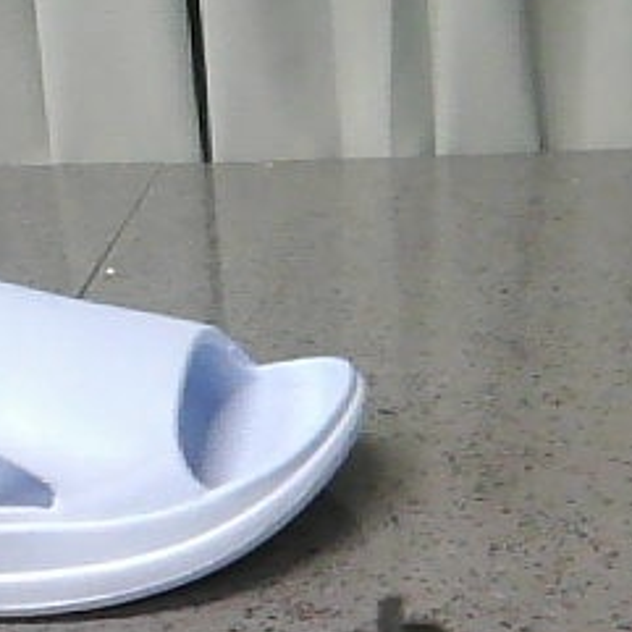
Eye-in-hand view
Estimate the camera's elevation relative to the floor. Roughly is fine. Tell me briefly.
The camera is 0.17 m above the floor.

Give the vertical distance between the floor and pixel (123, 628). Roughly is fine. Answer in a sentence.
Relative to the floor, the height of pixel (123, 628) is 0.00 m.

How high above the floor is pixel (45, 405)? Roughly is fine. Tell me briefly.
Measured up from the floor, pixel (45, 405) is at 0.04 m.

